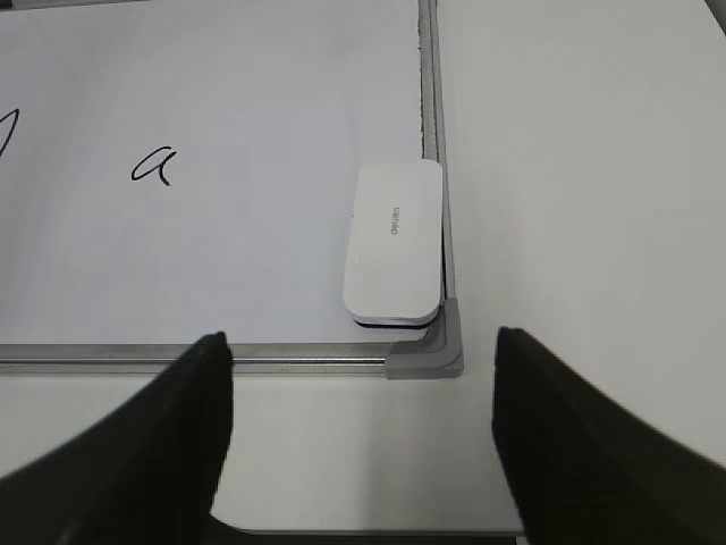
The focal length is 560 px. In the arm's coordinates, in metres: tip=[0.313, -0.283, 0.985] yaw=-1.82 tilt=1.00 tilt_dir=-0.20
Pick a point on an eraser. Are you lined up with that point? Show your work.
Eraser: at (394, 241)
Where the gripper would land if lowered straight down: (382, 515)
Error right in the image ≈ 0.014 m
Error up in the image ≈ 0.170 m
Image right, in the arm's axes = (cos(yaw), sin(yaw)) = (cos(-1.82), sin(-1.82)) = (-0.247, -0.969)
Image up, in the arm's axes = (-sin(yaw), cos(yaw)) = (0.969, -0.247)
Move = error right × image right + error up × image up = 0.014 × (-0.247, -0.969) + 0.170 × (0.969, -0.247) = (0.161, -0.056) m
New position = tip + move = (0.313, -0.283) + (0.161, -0.056) = (0.474, -0.339) m
Length of the move = √(0.161² + (-0.056)²) = 0.170 m
Lined up (within 0.02 m)? 0.170 ≥ 0.02, so no
